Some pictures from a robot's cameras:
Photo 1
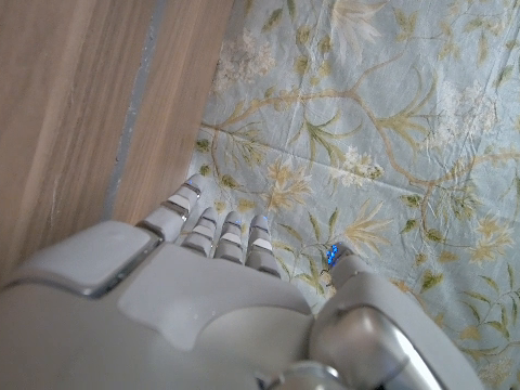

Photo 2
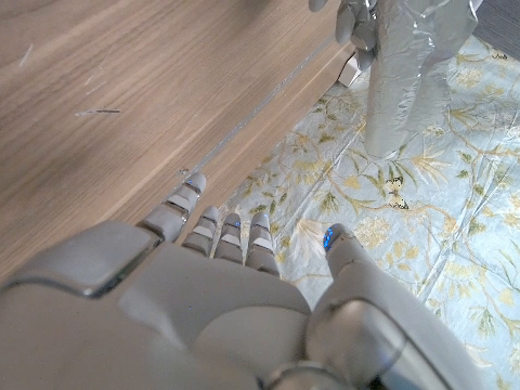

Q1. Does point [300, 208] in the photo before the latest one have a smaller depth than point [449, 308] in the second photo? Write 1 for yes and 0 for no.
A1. 1

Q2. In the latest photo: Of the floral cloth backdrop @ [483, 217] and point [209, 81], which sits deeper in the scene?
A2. The floral cloth backdrop @ [483, 217].

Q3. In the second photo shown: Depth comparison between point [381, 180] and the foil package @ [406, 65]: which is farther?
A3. Point [381, 180].

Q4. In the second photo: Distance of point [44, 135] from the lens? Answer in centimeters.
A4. Around 17 cm.

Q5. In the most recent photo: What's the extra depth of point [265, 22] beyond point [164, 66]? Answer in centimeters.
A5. Around 9 cm.

